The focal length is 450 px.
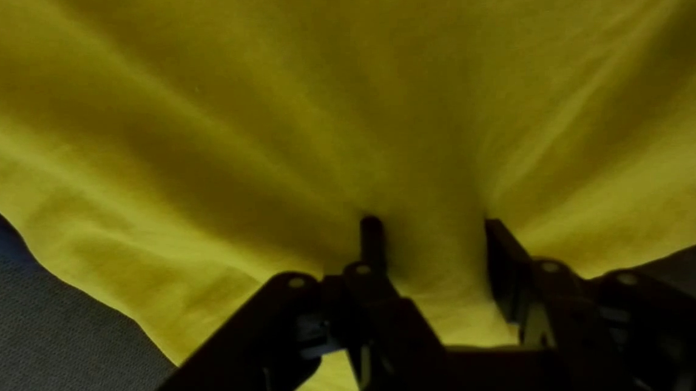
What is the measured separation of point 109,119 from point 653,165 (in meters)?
0.238

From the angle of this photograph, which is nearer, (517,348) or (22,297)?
(517,348)

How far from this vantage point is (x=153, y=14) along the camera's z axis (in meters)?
0.176

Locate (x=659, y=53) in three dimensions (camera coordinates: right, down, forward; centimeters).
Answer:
(12.4, -5.7, 17.5)

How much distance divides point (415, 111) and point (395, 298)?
92 millimetres

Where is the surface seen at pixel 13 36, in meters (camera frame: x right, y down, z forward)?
(-0.141, -0.067, 0.188)

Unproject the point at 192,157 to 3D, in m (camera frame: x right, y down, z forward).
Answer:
(-0.069, -0.017, 0.197)

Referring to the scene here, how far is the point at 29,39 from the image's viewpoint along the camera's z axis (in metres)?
0.188

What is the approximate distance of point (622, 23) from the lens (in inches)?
6.68

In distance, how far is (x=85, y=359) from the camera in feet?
1.297

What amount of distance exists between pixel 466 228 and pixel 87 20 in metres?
0.177

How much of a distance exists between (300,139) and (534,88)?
0.319 feet

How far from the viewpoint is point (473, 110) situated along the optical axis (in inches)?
7.00

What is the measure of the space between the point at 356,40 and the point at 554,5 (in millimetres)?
75

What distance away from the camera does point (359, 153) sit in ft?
0.599

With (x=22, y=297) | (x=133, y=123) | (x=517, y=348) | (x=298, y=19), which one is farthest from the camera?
(x=22, y=297)

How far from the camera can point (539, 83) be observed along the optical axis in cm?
17.7

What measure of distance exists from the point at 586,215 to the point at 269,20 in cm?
15.9

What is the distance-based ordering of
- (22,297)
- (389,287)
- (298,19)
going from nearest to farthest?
(389,287)
(298,19)
(22,297)

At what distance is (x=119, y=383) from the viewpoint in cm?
40.8

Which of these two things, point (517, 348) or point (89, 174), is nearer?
point (517, 348)

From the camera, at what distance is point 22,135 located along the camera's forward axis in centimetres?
20.2

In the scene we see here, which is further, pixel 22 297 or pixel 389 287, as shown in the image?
pixel 22 297
